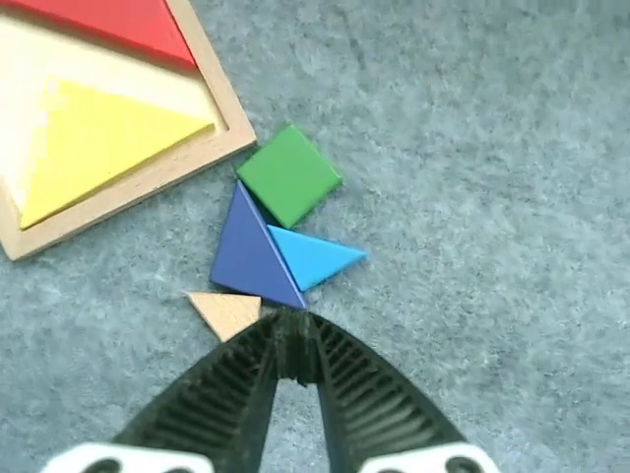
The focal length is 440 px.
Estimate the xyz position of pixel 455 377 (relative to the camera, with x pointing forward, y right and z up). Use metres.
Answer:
(0.210, 0.061, -0.066)

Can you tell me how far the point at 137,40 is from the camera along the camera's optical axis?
196 mm

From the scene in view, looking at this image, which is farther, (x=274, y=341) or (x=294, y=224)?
(x=294, y=224)

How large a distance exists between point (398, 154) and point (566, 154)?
82mm

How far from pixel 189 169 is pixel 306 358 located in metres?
0.12

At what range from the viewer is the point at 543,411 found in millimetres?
213

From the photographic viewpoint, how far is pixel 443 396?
21.0 centimetres

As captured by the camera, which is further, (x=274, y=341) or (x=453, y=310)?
(x=453, y=310)

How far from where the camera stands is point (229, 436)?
0.263ft

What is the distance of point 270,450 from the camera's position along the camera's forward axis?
0.21m

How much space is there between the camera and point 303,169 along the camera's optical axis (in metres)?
0.20

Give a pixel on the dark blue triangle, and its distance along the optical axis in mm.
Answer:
(248, 252), 198 mm

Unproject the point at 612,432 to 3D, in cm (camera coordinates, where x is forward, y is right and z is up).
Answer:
(21.5, 13.9, -9.5)

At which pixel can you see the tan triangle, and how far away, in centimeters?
[225,311], 19.7 centimeters

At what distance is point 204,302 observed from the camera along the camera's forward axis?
197mm

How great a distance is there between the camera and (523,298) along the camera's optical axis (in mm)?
211

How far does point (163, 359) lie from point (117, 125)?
10.6 cm

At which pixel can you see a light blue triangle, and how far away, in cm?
(313, 256), 19.8 cm
